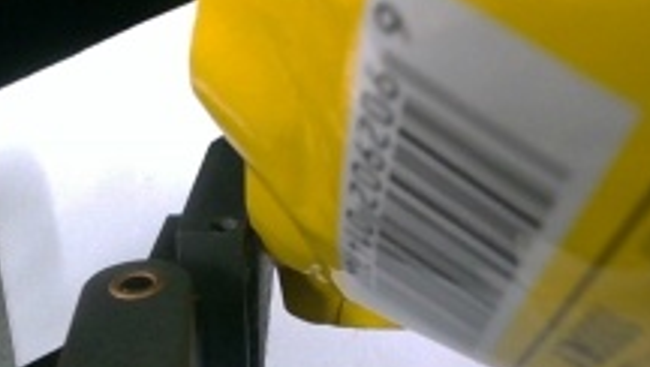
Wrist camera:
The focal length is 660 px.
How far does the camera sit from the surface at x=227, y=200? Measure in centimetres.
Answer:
9.1 cm
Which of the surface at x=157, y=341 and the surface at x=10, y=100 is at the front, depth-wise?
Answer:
the surface at x=157, y=341
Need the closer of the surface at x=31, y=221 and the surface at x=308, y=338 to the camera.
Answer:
the surface at x=308, y=338
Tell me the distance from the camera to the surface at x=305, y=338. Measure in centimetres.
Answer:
23.2 cm
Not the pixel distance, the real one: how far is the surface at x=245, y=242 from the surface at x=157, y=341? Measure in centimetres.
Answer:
2.0 cm
